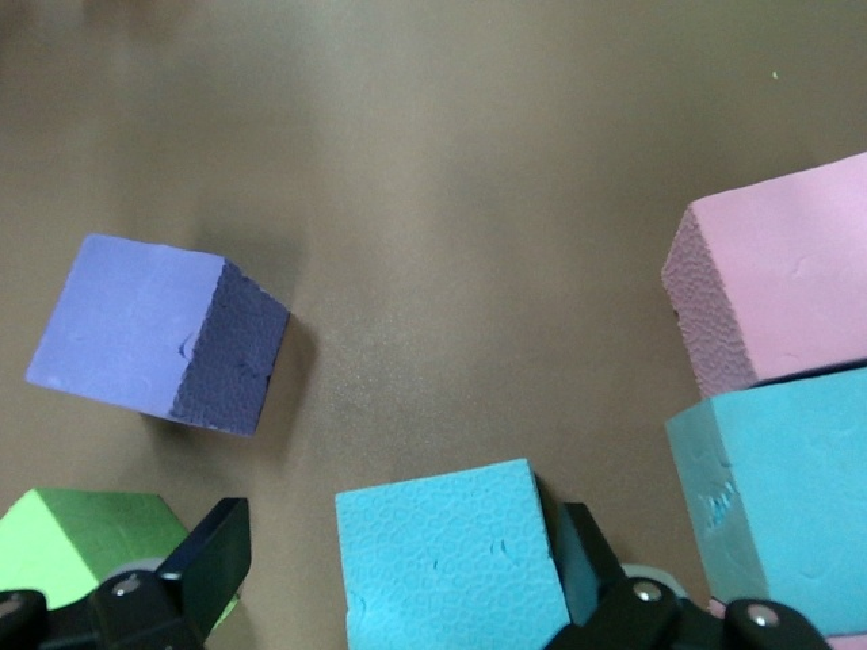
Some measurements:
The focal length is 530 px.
**Specify the displacement of the fingertips to the blue cube at x=160, y=331, resolved along the gripper's left-right, up-down and forward-back axes.
A) left 84 millimetres, up 61 millimetres, forward 19 millimetres
B) right 84 millimetres, down 61 millimetres, forward 19 millimetres
C) left 84 millimetres, down 61 millimetres, forward 19 millimetres
D) right 84 millimetres, up 61 millimetres, forward 19 millimetres**
A

**Calculate the gripper-frame translation, excluding approach, that aligns the gripper with the pink cube at x=766, y=264.
A) right 107 millimetres, up 82 millimetres
B) right 107 millimetres, down 82 millimetres
C) left 107 millimetres, down 82 millimetres
D) left 107 millimetres, up 82 millimetres**
A

**Relative to the gripper, is the light blue block at x=450, y=569 on the left?
A) No
B) Yes**
A

